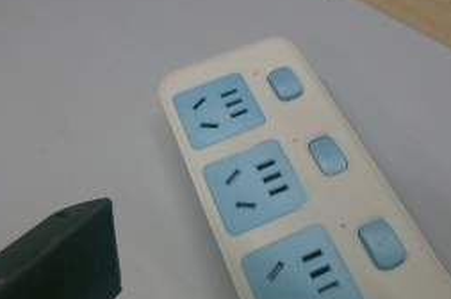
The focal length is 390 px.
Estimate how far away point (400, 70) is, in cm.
21.8
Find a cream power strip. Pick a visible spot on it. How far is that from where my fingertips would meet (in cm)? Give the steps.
Where the fingertips would meet: at (300, 209), depth: about 11.2 cm
Cream power strip: at (312, 214), depth: about 14.8 cm
Ahead = object depth - fingertip depth = 14.8 - 11.2 = 3.6 cm
Right of the fingertips: about 0.7 cm
Down from the fingertips: about 0.4 cm
Total distance = sqrt(ahead^2 + right^2 + down^2) = sqrt(3.6^2 + 0.7^2 + 0.4^2) = 3.7 cm
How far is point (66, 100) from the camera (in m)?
0.22
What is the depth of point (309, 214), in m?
0.15
